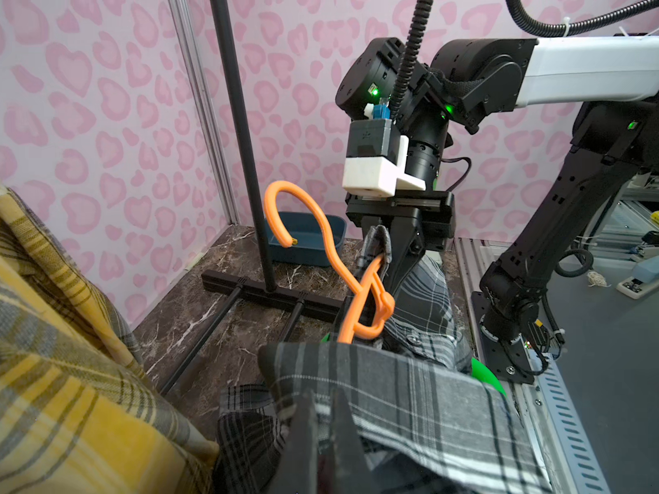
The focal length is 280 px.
In the real scene, pixel (187, 353) and pixel (604, 379) are separated by 73.7 centimeters, point to point.
Seen from the camera, pixel (578, 123) lies at a depth of 36.4 centimeters.
The depth of pixel (14, 285) is 15.0 centimeters.
Pixel (604, 379) is at a depth of 48.5 centimeters.
